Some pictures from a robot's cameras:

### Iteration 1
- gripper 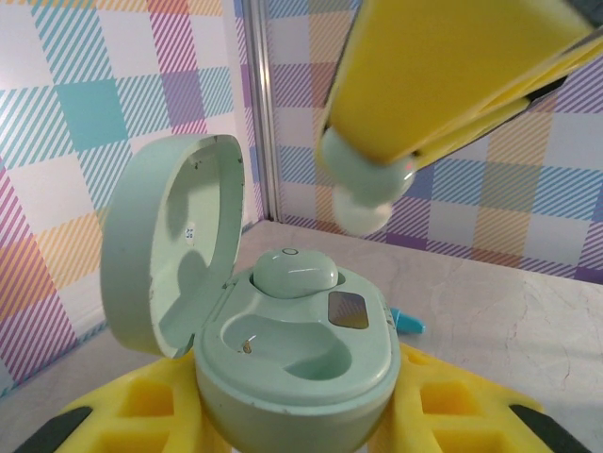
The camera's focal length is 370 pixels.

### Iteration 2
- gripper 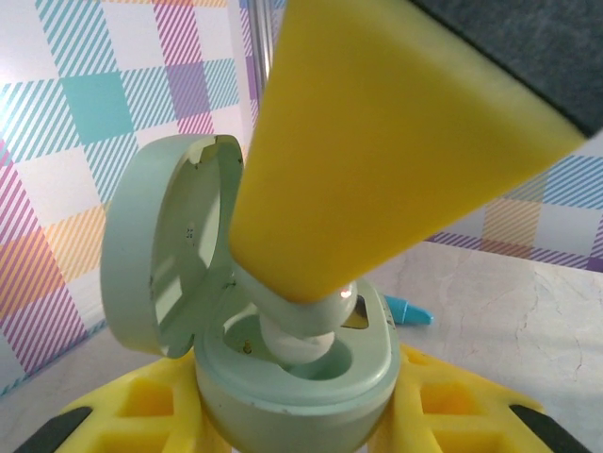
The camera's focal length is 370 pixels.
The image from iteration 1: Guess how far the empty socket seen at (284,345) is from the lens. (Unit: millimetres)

71

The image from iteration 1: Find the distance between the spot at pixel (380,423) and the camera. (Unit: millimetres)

64

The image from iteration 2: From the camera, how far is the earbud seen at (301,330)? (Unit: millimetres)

59

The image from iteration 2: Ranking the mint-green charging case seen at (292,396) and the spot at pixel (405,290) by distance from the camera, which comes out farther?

spot at pixel (405,290)

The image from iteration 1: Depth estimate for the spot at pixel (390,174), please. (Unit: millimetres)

77

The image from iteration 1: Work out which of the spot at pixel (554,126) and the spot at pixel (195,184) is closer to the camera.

spot at pixel (195,184)

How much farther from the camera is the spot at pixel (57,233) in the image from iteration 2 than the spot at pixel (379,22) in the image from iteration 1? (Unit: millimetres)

439

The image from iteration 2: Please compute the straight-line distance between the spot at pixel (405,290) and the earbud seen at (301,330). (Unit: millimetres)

552

